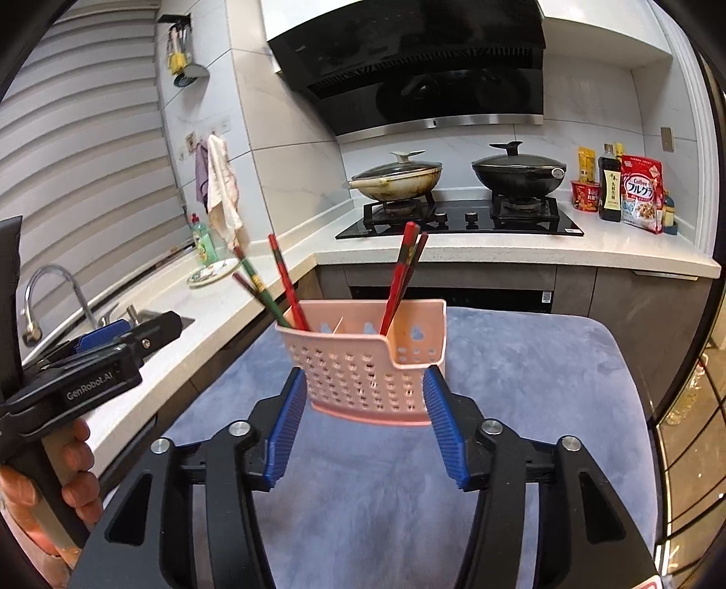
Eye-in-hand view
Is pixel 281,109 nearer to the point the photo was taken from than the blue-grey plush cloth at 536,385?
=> No
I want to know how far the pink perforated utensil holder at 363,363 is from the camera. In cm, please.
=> About 28.6 cm
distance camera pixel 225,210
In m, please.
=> About 0.813 m
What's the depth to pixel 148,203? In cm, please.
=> About 79.8 cm
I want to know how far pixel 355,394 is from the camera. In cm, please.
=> About 32.1 cm
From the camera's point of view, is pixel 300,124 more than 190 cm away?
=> No
